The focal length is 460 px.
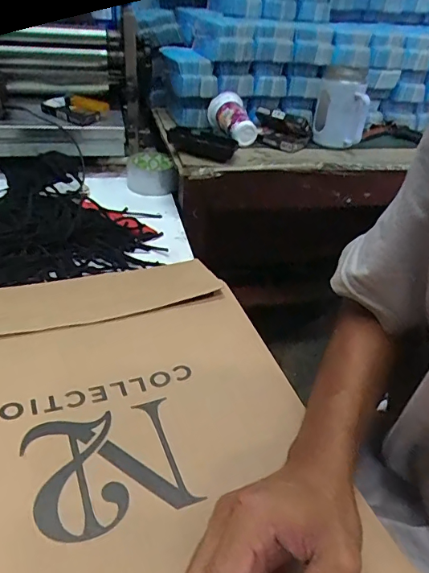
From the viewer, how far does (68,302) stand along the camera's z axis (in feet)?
1.510

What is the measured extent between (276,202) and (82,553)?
0.594 meters

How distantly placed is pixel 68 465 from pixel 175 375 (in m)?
0.120

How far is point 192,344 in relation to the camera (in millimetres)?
459

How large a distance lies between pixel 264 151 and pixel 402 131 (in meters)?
0.343

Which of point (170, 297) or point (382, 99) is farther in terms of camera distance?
point (382, 99)

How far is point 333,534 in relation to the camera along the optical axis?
26.3 cm

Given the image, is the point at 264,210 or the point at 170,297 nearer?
the point at 170,297

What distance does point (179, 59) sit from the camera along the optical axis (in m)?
0.799

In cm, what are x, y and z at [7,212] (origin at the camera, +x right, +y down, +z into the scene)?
(-26.9, -9.7, 59.6)

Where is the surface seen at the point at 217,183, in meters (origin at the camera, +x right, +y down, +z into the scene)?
(0.004, -0.160, 0.710)

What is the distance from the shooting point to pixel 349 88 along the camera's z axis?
78.5cm

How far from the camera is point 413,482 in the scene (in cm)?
36.3

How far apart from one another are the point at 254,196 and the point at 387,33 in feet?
1.481

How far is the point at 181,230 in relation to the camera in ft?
2.317

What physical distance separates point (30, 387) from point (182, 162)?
425mm

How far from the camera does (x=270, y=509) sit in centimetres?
25.8

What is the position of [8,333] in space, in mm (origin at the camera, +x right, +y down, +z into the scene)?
(-191, 44, 425)

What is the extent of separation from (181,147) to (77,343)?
41.1cm

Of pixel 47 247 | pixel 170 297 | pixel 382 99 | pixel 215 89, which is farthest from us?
pixel 382 99

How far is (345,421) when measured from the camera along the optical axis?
33.6 cm

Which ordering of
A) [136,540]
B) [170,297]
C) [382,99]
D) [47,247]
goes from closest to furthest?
[136,540]
[170,297]
[47,247]
[382,99]

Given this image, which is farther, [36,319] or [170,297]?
[170,297]
